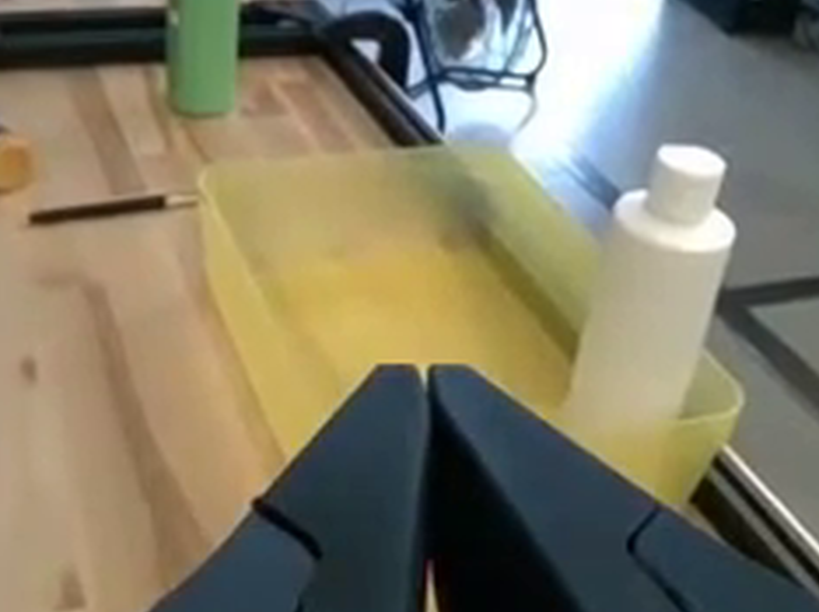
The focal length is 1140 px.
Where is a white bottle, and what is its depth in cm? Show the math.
Location: (670, 243)
Opposite edges: (596, 281), (712, 309)
Span in the image = √((712 - 596)² + (309 - 281)²) = 119 px
True span ≈ 4.7 cm
Depth = focal length · true span / span in the image = 1140 · 4.7 / 119 = 45.0 cm
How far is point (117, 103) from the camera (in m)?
0.824
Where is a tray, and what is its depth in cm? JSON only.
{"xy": [397, 257], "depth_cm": 67.7}
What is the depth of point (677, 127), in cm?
290.3
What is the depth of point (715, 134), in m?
2.899
